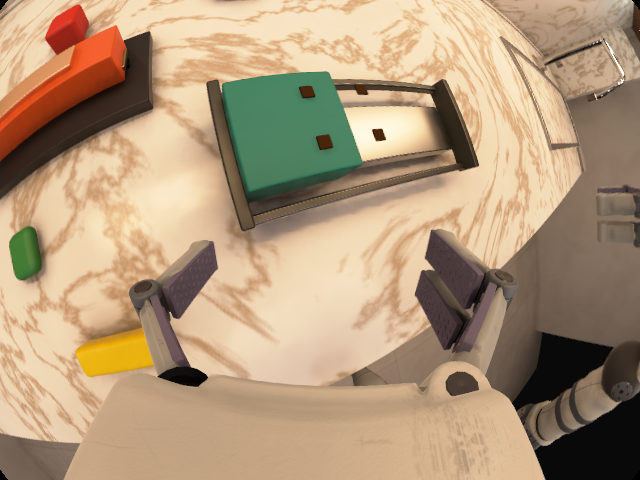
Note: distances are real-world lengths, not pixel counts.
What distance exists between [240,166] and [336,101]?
3.25 inches

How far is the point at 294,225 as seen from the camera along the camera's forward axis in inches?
8.36

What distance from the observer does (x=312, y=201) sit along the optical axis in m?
0.18

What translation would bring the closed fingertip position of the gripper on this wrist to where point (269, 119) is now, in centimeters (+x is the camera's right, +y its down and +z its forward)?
(-3.1, -8.7, 0.3)

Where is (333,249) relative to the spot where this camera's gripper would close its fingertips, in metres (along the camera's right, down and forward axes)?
(0.013, -0.002, 0.095)

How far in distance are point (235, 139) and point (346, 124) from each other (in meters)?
0.08

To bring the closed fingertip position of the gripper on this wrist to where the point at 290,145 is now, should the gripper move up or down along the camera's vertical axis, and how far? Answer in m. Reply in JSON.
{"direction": "up", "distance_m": 0.070}

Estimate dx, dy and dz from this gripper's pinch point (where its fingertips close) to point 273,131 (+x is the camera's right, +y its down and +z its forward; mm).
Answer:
(-28, -78, 4)

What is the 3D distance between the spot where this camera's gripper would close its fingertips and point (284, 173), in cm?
5.5

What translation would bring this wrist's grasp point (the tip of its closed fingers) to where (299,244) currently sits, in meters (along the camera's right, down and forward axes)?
(-0.018, -0.007, 0.084)

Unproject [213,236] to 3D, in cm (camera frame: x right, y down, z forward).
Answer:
(-9.1, -0.3, 18.8)

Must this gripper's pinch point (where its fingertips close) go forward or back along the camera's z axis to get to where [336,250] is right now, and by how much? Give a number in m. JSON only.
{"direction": "forward", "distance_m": 0.096}

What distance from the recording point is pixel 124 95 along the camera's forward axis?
5.42 inches

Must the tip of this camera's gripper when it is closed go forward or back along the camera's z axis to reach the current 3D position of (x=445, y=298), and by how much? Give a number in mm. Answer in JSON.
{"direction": "back", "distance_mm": 26}

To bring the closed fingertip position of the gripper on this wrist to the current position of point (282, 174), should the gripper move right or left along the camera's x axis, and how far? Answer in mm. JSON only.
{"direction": "left", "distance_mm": 22}

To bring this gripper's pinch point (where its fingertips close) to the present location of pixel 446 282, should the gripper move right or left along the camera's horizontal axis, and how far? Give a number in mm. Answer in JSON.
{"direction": "right", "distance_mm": 60}

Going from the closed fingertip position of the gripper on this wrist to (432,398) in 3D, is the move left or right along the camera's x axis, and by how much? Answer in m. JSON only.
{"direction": "right", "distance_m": 0.021}

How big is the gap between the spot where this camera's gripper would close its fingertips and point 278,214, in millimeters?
58

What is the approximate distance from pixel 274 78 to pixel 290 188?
0.265 feet

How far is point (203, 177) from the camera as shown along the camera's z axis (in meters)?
0.18
